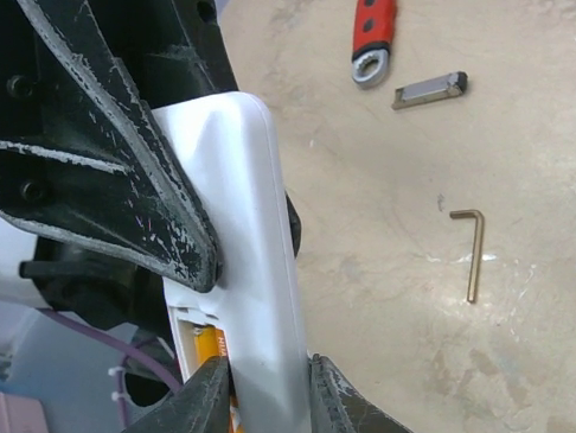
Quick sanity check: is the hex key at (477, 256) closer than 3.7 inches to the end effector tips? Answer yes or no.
No
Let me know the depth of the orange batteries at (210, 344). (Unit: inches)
Maybe 5.8 inches.
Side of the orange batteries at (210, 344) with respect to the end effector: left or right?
Pretty sure it's left.
